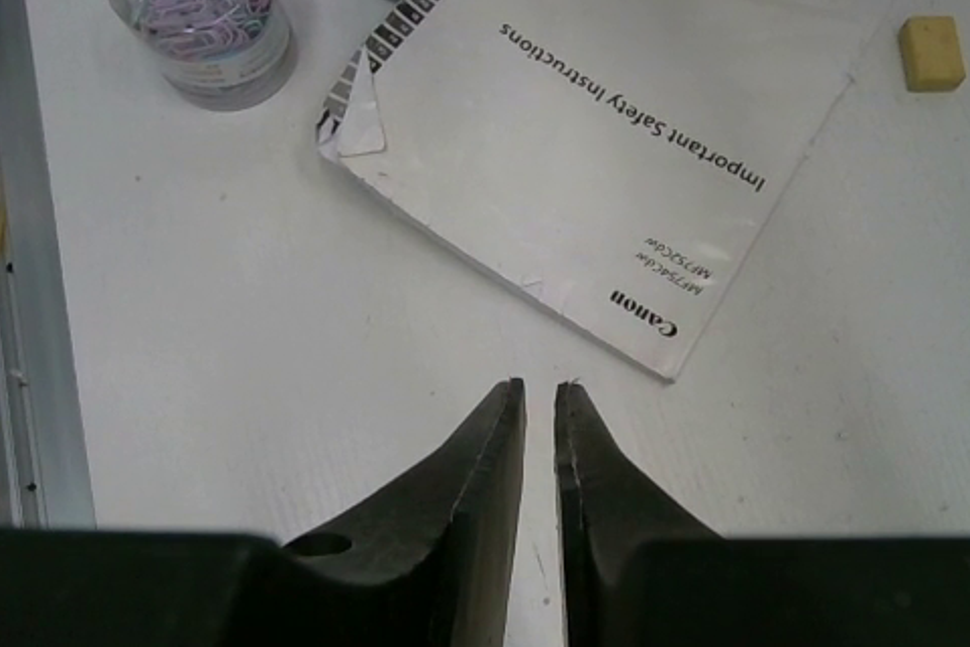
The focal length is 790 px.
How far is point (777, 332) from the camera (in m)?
0.33
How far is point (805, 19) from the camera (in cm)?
36.5
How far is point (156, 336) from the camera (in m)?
0.32
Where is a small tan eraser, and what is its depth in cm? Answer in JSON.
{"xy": [928, 39], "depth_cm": 35.5}
